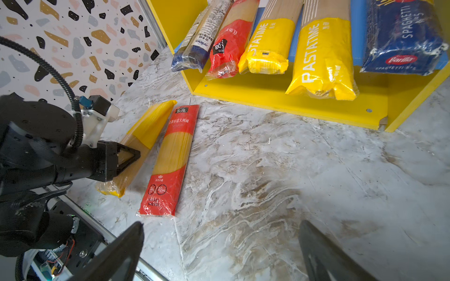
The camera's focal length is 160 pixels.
If air were blown at the Barilla box at (x=405, y=44) from the outside inward toward the photo's middle, which way would the Barilla box at (x=405, y=44) be pushed, left or right? Left
After spinning the image half a turn, is the Barilla box at (x=405, y=44) on the right-hand side? No
